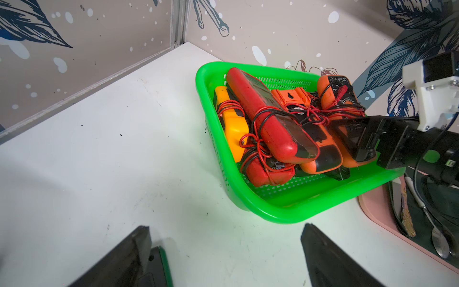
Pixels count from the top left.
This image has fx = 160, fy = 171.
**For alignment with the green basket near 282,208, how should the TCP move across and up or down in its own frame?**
0.058 metres to the right / 0.046 metres down

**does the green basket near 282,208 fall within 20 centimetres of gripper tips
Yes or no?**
yes

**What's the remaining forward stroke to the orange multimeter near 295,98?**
approximately 0.263 metres

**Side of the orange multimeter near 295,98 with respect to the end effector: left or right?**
right

